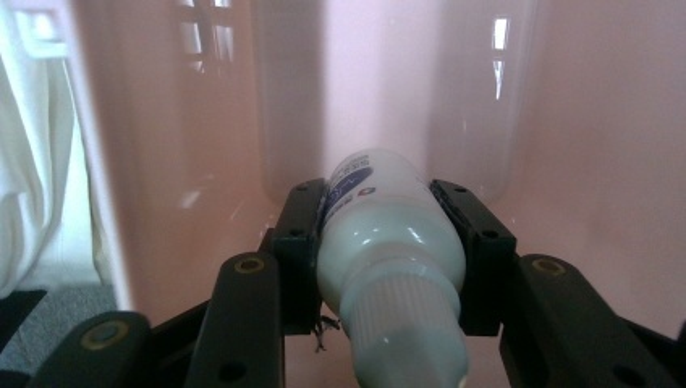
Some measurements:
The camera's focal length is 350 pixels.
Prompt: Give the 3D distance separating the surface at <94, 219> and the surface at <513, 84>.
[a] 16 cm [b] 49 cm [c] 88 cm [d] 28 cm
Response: [d]

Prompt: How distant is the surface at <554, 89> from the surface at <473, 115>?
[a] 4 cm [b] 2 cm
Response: [a]

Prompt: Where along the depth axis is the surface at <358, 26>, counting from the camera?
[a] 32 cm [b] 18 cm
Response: [b]

